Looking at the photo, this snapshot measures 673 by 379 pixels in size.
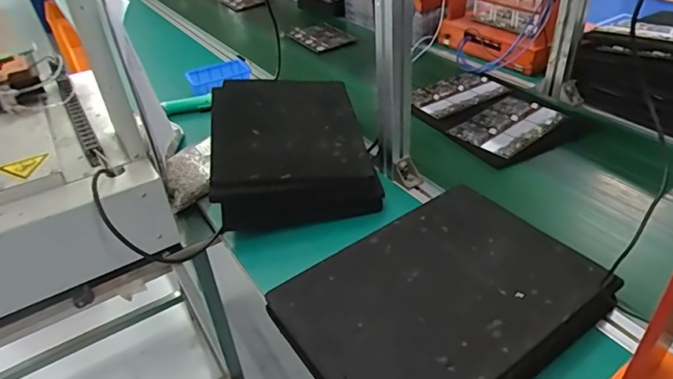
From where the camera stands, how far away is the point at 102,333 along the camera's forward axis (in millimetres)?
1407

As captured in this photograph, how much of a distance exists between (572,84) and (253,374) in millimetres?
1125

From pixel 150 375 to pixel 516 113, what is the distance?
1316 millimetres

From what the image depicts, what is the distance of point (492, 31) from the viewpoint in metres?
1.336

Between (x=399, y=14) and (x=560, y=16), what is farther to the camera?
(x=560, y=16)

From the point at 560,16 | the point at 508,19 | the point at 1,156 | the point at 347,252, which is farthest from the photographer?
the point at 508,19

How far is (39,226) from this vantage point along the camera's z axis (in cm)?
63.5

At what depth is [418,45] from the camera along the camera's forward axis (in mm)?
1304

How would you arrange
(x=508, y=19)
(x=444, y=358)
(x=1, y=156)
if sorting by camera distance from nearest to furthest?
(x=444, y=358) → (x=1, y=156) → (x=508, y=19)

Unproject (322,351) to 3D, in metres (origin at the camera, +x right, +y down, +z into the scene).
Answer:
(-0.015, 0.177, 0.517)

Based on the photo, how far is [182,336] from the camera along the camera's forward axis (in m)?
1.526

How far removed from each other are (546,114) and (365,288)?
62.8 cm

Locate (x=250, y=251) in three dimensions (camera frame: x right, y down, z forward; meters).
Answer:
(-0.133, 0.095, 0.734)

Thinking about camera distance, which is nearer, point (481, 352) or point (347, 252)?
point (481, 352)

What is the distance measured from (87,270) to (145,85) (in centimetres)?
32.2

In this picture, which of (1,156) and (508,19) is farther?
(508,19)

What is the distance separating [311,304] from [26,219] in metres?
0.398

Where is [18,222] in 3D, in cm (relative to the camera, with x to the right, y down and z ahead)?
(-41.9, 4.4, 62.7)

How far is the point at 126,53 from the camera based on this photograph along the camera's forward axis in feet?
2.320

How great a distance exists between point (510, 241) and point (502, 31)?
2.922 ft

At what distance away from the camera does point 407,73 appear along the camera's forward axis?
75.0 cm

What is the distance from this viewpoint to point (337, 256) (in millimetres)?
632

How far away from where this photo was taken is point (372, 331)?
0.534m
